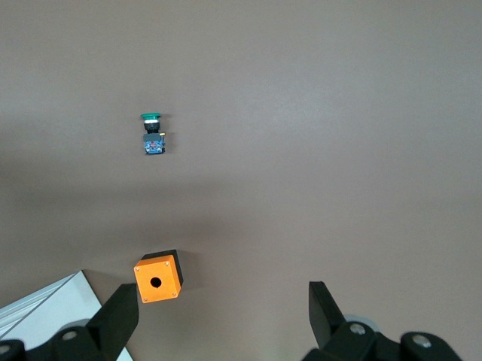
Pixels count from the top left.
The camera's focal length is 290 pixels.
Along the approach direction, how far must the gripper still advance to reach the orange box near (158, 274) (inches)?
Roughly 15.3 in.

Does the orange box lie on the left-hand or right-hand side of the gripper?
Left.

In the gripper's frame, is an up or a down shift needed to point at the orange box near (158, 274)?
Down.

